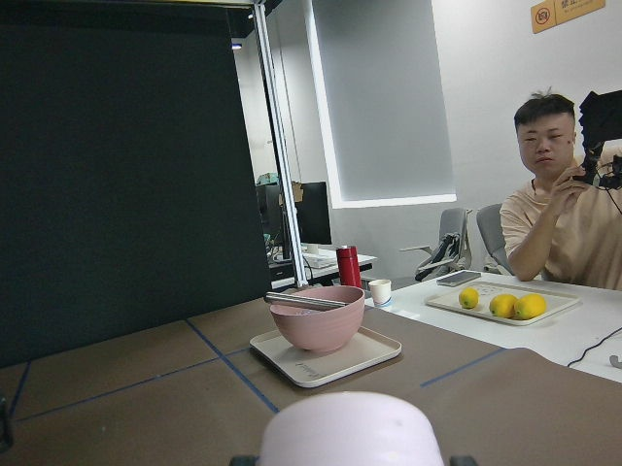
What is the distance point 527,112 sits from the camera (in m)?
1.48

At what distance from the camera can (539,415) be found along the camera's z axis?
1.891ft

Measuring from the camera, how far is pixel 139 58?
1.28 m

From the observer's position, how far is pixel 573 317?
3.708 feet

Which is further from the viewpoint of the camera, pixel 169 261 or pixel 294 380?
pixel 169 261

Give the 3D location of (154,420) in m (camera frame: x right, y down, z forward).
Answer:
(-0.256, 0.307, 0.726)

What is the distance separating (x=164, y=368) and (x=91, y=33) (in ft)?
3.00

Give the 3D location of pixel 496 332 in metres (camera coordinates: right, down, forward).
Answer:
(0.457, 0.251, 1.116)

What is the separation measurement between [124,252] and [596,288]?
1.37m

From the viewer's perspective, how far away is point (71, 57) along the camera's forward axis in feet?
3.91

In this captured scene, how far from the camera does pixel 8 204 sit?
1.13m

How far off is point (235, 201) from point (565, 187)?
96.3cm

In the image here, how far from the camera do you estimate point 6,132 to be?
3.693 ft

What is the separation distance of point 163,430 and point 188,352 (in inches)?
13.47

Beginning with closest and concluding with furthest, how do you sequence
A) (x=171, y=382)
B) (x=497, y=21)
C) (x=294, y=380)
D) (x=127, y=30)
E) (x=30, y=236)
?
1. (x=294, y=380)
2. (x=171, y=382)
3. (x=30, y=236)
4. (x=127, y=30)
5. (x=497, y=21)

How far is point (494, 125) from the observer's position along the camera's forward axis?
292.6 centimetres

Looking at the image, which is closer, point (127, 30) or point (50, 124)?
point (50, 124)

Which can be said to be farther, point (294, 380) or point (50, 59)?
point (50, 59)

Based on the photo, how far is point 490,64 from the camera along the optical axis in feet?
9.42

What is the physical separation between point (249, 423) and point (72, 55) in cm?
106.8

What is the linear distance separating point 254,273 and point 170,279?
10.45 inches

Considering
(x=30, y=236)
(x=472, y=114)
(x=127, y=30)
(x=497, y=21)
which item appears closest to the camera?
(x=30, y=236)

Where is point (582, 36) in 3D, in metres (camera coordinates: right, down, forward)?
(1.428, -1.032, 2.363)
